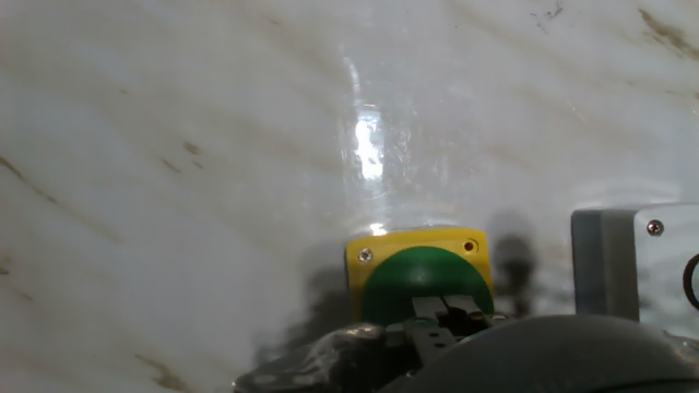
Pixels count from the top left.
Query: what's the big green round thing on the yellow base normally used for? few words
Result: pressing to start or trigger something
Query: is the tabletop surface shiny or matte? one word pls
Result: Shiny
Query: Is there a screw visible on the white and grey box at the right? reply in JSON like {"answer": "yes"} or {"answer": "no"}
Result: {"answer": "yes"}
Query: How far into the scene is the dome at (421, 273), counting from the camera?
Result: 22.4 centimetres.
